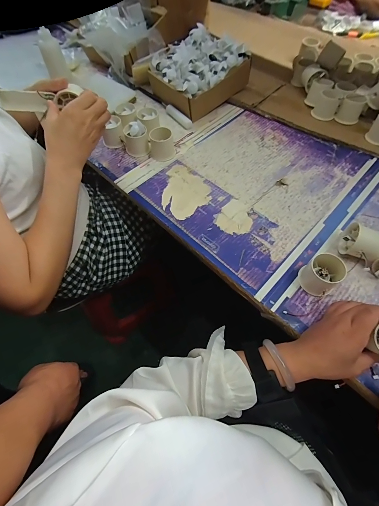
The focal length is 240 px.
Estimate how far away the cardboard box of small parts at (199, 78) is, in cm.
63.2
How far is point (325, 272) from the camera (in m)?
0.362
